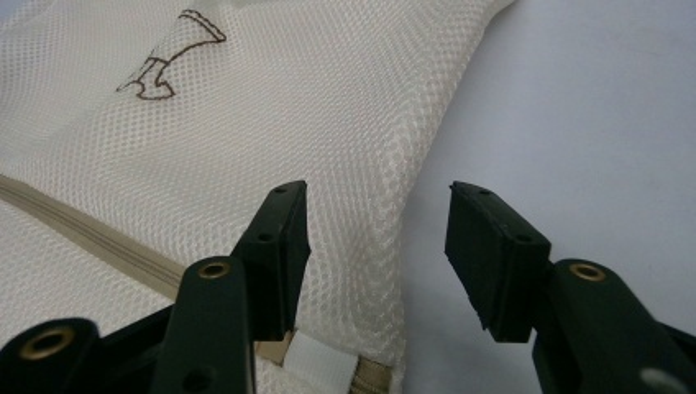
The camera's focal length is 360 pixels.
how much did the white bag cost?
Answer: can't tell from the photo
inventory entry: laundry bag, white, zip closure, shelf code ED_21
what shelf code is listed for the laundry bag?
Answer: ED_21
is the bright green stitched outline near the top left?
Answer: it's there, but it's dark brown, not green
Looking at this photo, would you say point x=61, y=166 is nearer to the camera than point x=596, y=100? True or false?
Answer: false
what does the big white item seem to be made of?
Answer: it looks like a woven mesh fabric.
